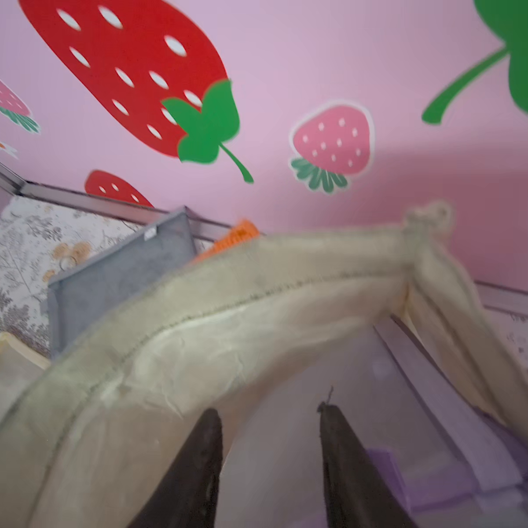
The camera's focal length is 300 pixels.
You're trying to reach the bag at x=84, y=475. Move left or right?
The bag at x=84, y=475? left.
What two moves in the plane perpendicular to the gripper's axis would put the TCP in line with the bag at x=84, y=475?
The gripper should go 8.8 cm to the left and 6.1 cm down.
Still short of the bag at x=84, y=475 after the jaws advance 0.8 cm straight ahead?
yes
